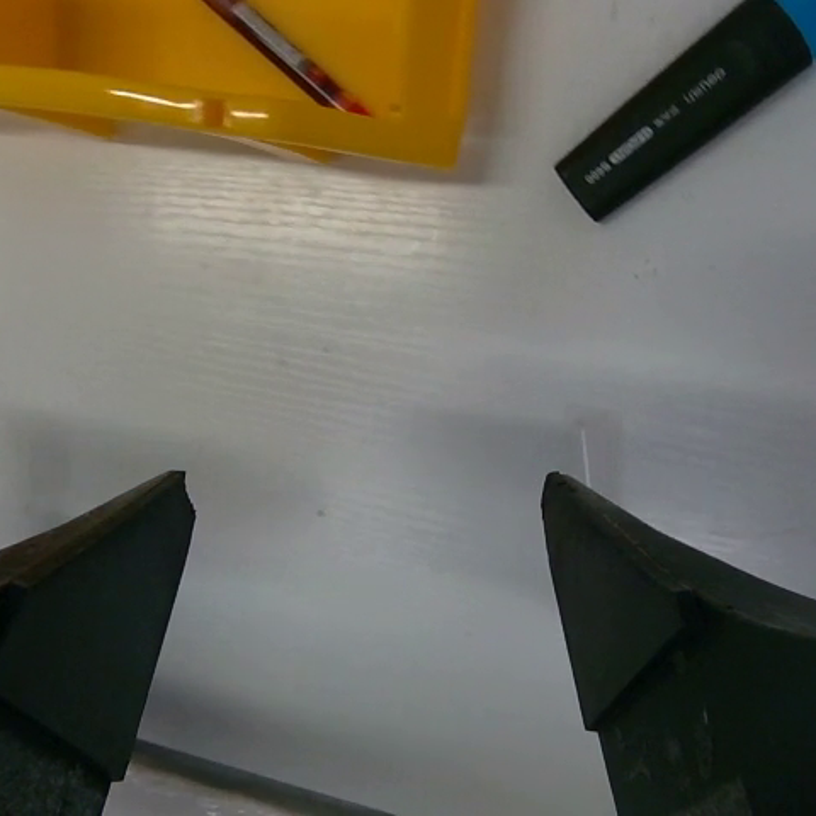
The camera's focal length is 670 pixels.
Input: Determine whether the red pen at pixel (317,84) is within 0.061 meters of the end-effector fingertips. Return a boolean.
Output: false
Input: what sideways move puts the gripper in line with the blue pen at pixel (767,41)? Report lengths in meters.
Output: 0.112 meters to the right
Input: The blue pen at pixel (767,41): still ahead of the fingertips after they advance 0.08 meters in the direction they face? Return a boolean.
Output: true
